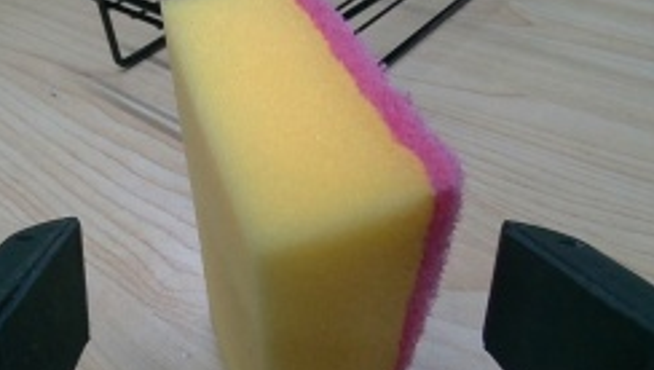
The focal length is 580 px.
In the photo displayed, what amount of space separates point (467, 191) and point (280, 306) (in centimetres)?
16.6

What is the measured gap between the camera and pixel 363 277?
0.272 feet

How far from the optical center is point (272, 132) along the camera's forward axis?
0.086m

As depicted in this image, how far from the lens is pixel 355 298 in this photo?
0.282 feet

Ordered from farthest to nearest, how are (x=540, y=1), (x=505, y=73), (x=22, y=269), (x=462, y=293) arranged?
(x=540, y=1)
(x=505, y=73)
(x=462, y=293)
(x=22, y=269)

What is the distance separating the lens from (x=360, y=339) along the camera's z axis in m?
0.095

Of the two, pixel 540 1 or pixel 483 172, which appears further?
pixel 540 1

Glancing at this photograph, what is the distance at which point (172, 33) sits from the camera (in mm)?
110

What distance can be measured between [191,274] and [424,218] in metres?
0.138

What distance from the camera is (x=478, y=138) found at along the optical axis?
25.8 cm

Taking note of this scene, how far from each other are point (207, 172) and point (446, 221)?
39mm

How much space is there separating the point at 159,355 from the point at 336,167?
0.405 ft

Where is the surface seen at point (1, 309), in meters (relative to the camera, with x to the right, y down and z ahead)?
(-0.039, 0.015, 0.065)

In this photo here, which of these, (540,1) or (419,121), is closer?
(419,121)

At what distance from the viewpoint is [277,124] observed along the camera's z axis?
88 millimetres

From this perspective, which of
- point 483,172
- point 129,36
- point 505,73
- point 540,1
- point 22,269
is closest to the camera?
point 22,269

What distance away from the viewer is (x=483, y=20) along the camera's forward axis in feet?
1.084

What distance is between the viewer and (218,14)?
0.366 ft

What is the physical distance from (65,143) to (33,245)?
0.613 feet

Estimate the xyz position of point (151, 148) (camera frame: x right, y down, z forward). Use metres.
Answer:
(-0.077, -0.016, 0.249)

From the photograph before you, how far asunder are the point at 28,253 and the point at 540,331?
77 millimetres

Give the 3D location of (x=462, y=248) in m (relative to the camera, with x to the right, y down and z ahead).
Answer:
(0.047, 0.023, 0.214)
